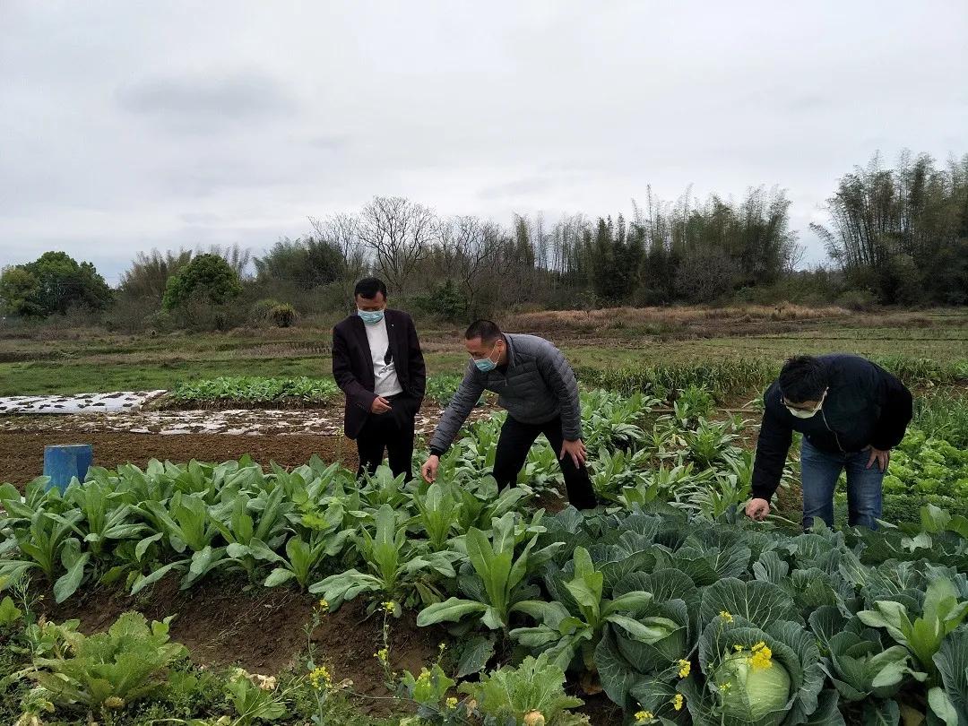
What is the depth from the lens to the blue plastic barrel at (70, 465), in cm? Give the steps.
Opposite edges: (43, 463), (92, 463)
Physical size parallel to the image plane ≈ 28.7 cm
Size in the image = 92 − 43 = 49 px
Focal length ≈ 640 px
Depth = focal length × physical size / size in the image = 640 × 28.7 / 49 = 374.9 cm
